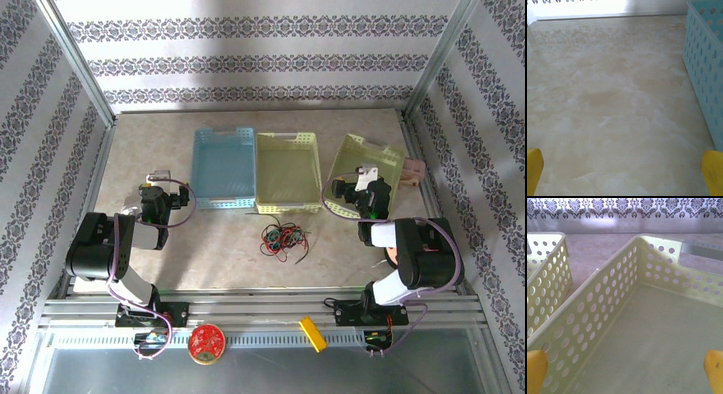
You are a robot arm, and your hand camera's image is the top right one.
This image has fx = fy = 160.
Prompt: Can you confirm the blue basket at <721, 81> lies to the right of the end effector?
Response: yes

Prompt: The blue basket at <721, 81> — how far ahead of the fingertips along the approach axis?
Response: 6.0 centimetres

